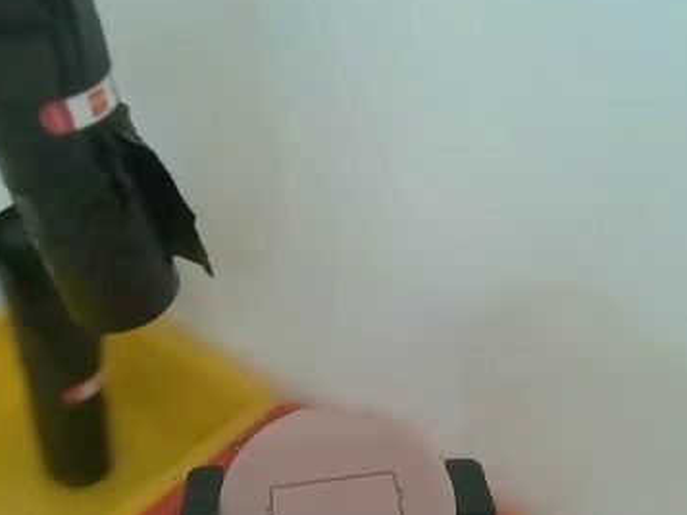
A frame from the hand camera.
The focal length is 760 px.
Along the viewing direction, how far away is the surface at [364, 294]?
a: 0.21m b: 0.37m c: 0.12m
b
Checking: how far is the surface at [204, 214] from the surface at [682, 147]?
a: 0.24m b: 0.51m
a
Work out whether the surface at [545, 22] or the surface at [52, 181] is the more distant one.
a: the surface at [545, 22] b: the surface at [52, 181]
a
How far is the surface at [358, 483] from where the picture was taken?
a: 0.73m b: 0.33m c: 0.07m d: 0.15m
d
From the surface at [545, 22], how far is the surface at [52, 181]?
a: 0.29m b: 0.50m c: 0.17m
c
